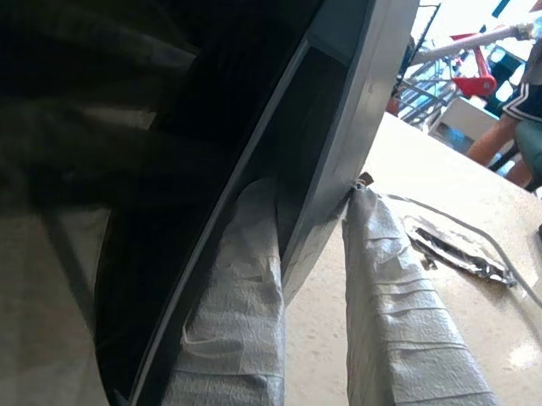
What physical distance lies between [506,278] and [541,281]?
0.087 m

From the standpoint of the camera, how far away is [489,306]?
0.506 meters

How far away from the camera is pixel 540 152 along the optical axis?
1958 millimetres

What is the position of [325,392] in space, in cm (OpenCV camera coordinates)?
(4.0, 13.8, 32.9)

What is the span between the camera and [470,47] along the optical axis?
4.148ft

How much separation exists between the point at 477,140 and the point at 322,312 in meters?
2.354

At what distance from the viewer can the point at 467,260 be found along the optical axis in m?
0.548

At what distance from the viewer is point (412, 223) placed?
548 mm

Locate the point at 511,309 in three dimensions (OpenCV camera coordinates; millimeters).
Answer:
(276, 122, 522)

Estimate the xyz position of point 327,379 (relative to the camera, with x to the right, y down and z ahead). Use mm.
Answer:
(42, 132, 339)

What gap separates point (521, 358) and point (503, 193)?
13.92 inches

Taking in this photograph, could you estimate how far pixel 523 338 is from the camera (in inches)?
19.30

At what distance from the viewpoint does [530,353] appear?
1.566ft

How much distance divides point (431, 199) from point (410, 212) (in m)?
0.073

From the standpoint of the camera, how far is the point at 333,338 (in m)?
0.374

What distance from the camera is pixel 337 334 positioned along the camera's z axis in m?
0.378
